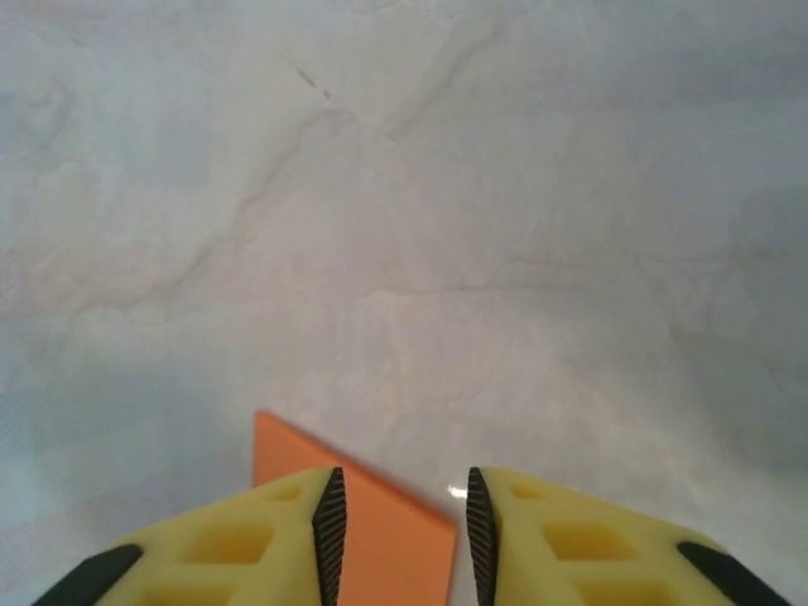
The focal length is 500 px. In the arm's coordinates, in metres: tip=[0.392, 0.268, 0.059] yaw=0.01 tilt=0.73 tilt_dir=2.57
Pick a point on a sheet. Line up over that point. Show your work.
Sheet: pixel (380, 549)
Where the gripper would land: (515, 423)
Offset right in the image ≈ -0.049 m
Offset up in the image ≈ -0.053 m
Image right, in the arm's axes = (cos(yaw), sin(yaw)) = (cos(0.01), sin(0.01)) = (1.000, 0.010)
Image up, in the arm's axes = (-sin(yaw), cos(yaw)) = (-0.010, 1.000)
Move = offset right × image right + offset up × image up = -0.049 × (1.000, 0.010) + (-0.053) × (-0.010, 1.000) = (-0.048, -0.053) m
Goal = tip + move = (0.392, 0.268) + (-0.048, -0.053) = (0.344, 0.215) m
Length of the move = √((-0.048)² + (-0.053)²) = 0.072 m
Lined up to begin with (within 0.02 m)? 0.072 ≥ 0.02, so no
